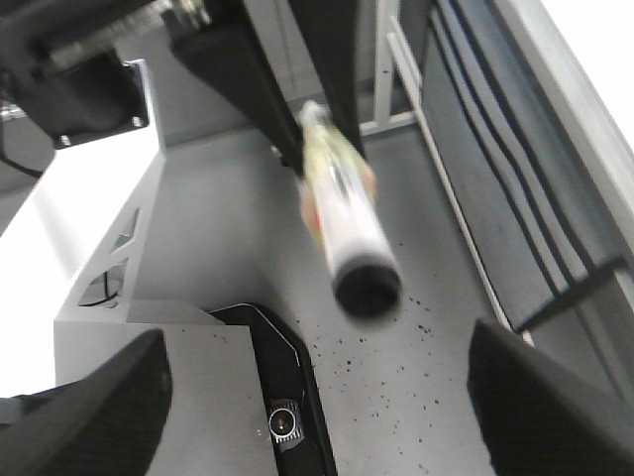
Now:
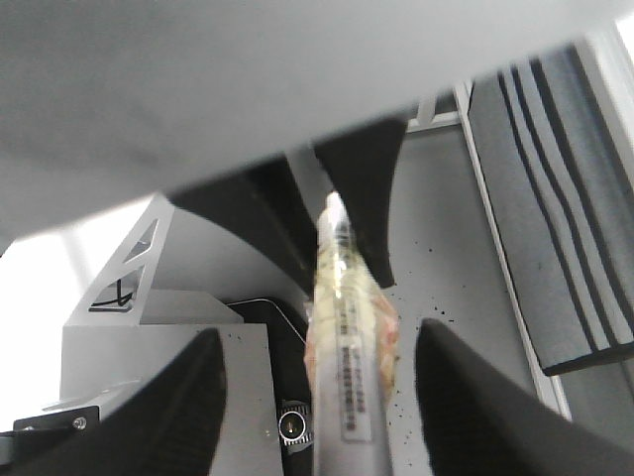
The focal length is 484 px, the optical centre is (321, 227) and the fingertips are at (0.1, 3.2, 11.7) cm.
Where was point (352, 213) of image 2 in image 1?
[327, 83]
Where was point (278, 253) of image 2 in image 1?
[270, 124]
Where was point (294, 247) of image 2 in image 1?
[285, 119]
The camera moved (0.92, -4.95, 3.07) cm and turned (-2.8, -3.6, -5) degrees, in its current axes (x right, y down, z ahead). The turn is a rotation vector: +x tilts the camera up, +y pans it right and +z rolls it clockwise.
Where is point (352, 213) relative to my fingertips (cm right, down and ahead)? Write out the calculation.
In image 1: (327, 83)
Lens distortion: small
Corrected for the turn = (327, 83) rotated by (2.8, 3.6, 5) degrees = (372, 59)
Disparity in y = 59 - 213 = -154 px
Pixels from centre = 59 - 227 = -168 px
Depth = (focal length * move down - pixels from centre * move ahead) / disparity = (484 * (-4.95) - (-168) * 3.07) / (-154) = (-2395.8 - (-515.76)) / (-154) = -1880.04 / (-154) = 12.2 cm
Right of the camera = (x - centre x) * depth / focal length = (352 - 321) * 12.2 / 484 = 0.8 cm
Down from the camera = (y - centre y) * depth / focal length = (213 - 227) * 12.2 / 484 = -0.4 cm
From the fingertips = (right, down, depth) - fingertips = (0.8, -0.4, 12.2) - (0.1, 3.2, 11.7) = (0.7, -3.6, 0.5) cm
Between the fingers? no
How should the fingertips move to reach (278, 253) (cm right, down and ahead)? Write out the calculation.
In image 1: (270, 124)
Lens distortion: small
Corrected for the turn = (270, 124) rotated by (2.8, 3.6, 5) degrees = (310, 97)
Disparity in y = 97 - 253 = -156 px
Pixels from centre = 97 - 227 = -130 px
Depth = (focal length * move down - pixels from centre * move ahead) / disparity = (484 * (-4.95) - (-130) * 3.07) / (-156) = (-2395.8 - (-399.1)) / (-156) = -1996.7 / (-156) = 12.8 cm
Right of the camera = (x - centre x) * depth / focal length = (278 - 321) * 12.8 / 484 = -1.1 cm
Down from the camera = (y - centre y) * depth / focal length = (253 - 227) * 12.8 / 484 = 0.7 cm
From the fingertips = (right, down, depth) - fingertips = (-1.1, 0.7, 12.8) - (0.1, 3.2, 11.7) = (-1.2, -2.5, 1.1) cm
Between the fingers? no
